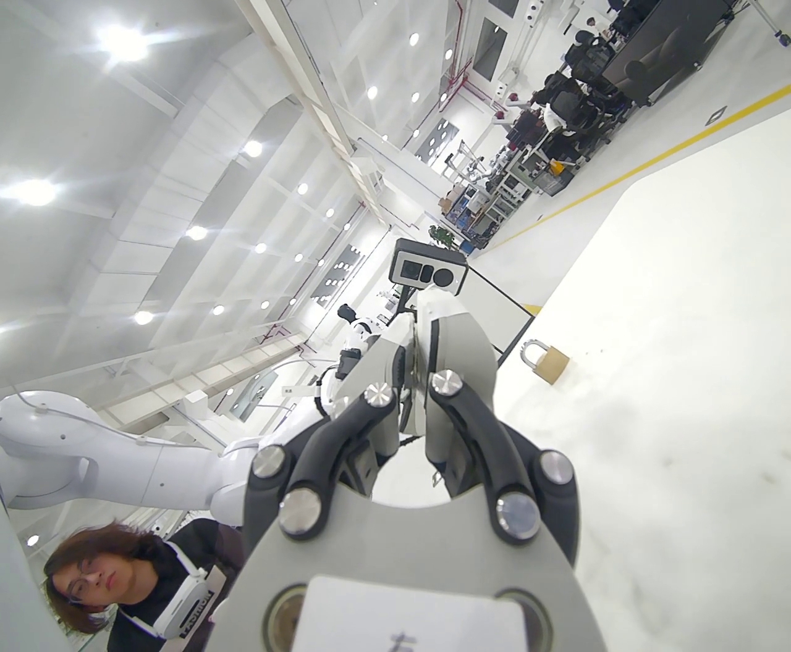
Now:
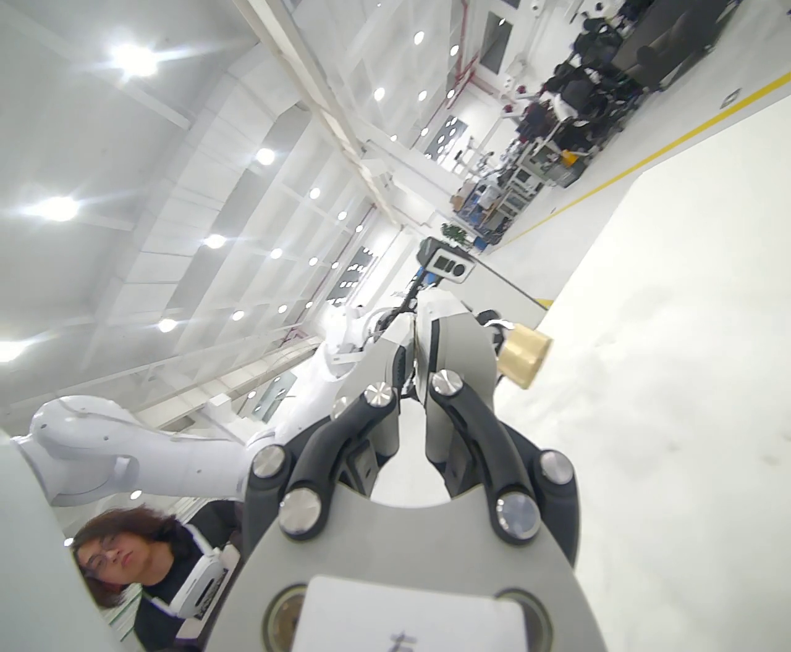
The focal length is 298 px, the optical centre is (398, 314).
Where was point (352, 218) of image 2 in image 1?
[340, 215]
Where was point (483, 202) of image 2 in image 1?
[471, 206]
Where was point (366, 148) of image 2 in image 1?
[356, 146]
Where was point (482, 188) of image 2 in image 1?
[471, 192]
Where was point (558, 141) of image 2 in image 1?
[546, 150]
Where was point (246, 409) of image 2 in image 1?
[223, 406]
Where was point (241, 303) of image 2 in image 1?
[222, 297]
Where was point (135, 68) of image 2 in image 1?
[123, 52]
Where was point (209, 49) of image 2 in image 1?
[200, 33]
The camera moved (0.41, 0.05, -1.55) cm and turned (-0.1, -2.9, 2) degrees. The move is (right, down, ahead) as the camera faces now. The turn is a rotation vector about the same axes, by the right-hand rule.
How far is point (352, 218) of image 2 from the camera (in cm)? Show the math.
Match in image 1: (340, 215)
Lens distortion: small
Corrected for the turn = (340, 215) rotated by (0.1, 2.9, -2) degrees = (352, 217)
Parallax in y = 217 − 218 = -1 px, too small to triangulate
Depth by eye ≈ 645.1 cm
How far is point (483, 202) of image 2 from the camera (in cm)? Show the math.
Match in image 1: (471, 206)
Lens distortion: small
Corrected for the turn = (471, 206) rotated by (0.1, 2.9, -2) degrees = (483, 201)
Parallax in y = 201 − 202 = -1 px, too small to triangulate
Depth by eye ≈ 595.6 cm
